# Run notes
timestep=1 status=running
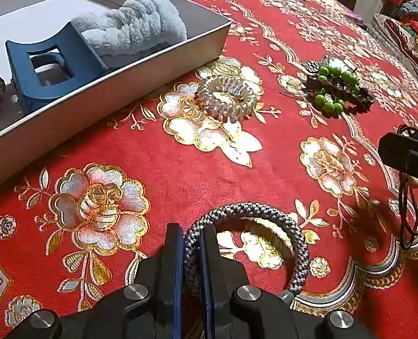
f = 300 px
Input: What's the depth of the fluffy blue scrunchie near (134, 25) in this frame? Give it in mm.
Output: 176 millimeters
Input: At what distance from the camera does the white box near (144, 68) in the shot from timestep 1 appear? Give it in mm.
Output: 162 millimeters
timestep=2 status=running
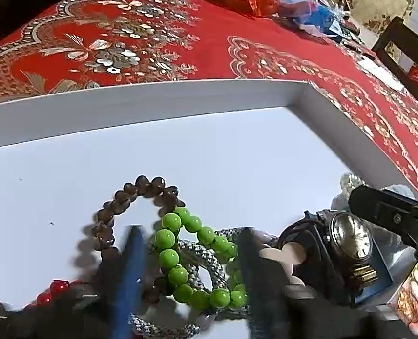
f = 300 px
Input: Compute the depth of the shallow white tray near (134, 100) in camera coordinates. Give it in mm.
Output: 217 millimeters
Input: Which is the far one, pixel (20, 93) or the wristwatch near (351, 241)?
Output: Pixel (20, 93)
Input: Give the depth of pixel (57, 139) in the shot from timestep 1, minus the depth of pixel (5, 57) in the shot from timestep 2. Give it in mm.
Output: -107 millimeters
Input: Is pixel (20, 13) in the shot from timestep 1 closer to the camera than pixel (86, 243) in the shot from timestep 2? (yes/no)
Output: No
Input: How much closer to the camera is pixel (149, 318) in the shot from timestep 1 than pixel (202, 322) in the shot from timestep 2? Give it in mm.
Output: 65 millimeters
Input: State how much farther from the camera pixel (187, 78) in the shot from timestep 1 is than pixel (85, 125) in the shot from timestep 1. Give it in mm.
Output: 61 millimeters
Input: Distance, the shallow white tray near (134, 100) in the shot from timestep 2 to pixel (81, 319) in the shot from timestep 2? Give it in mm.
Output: 178 millimeters
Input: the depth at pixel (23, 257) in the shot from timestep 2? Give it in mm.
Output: 131 millimeters
